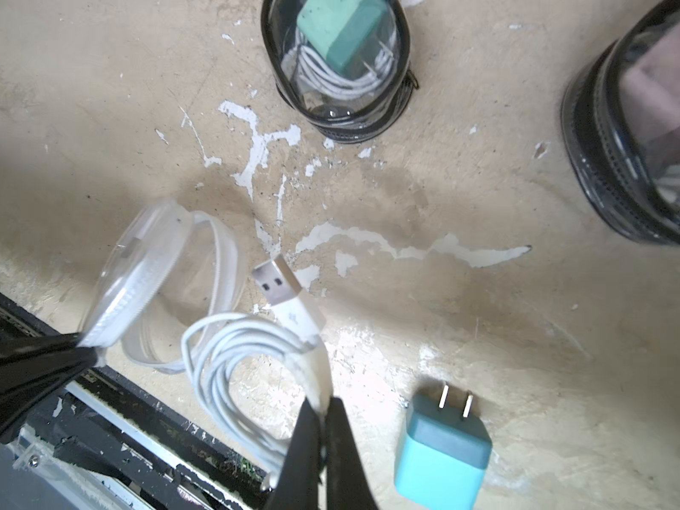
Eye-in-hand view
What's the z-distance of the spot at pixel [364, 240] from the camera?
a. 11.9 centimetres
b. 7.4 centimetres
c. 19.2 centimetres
c.
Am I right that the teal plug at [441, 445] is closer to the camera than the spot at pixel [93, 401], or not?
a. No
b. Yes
b.
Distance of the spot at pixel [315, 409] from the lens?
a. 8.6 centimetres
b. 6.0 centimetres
a.
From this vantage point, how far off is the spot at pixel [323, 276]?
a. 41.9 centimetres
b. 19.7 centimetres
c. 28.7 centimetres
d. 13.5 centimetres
b.
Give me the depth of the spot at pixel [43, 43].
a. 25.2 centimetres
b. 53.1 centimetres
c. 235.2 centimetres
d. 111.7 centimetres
a.
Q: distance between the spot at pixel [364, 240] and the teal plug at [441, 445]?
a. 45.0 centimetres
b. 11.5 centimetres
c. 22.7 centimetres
b.
